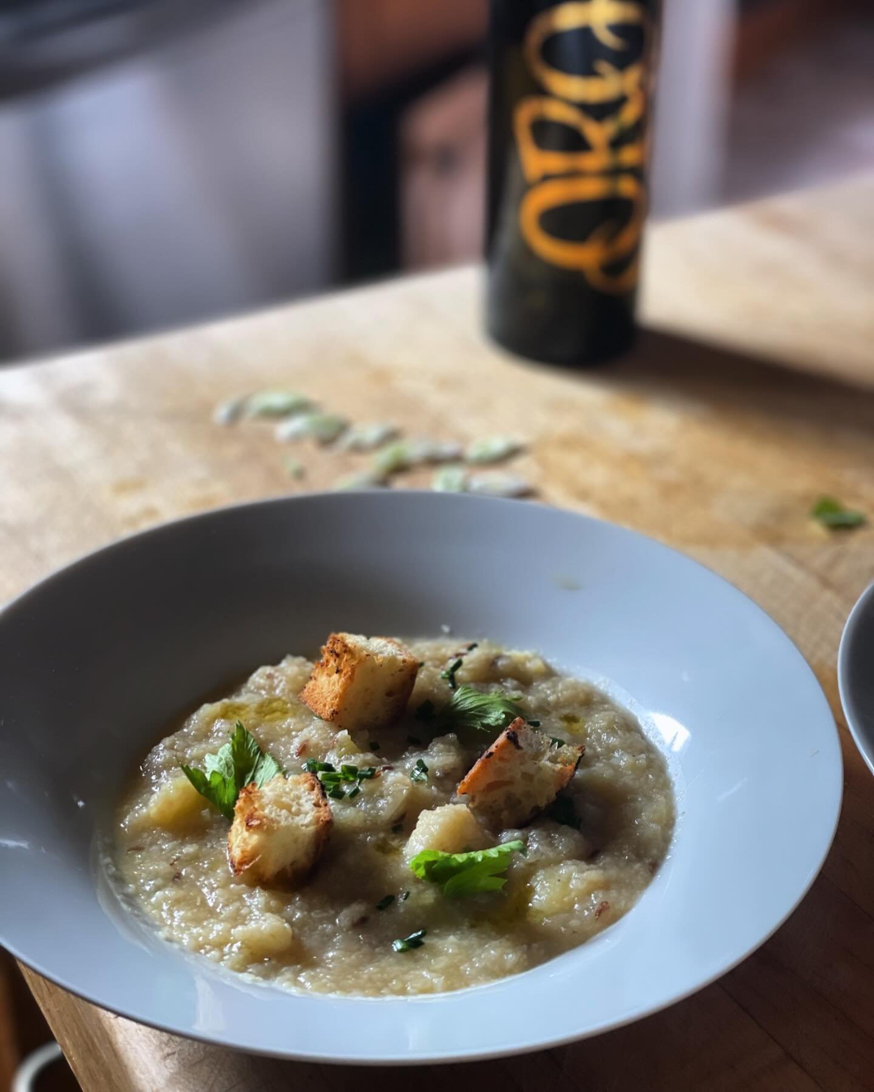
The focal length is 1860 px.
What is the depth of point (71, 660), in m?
0.55
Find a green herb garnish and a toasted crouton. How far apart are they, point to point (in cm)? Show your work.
Green herb garnish: at (465, 868), depth: about 47.5 cm
Toasted crouton: at (518, 776), depth: about 49.6 cm
Offset in the image plane: about 2.5 cm
Depth offset = 49.6 - 47.5 = 2.1 cm
Straight-line distance = sqrt(offset in the image plane^2 + depth offset^2) = sqrt(2.5^2 + 2.1^2) = 3.3 cm
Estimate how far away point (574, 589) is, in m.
0.60
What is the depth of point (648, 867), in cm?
49.0
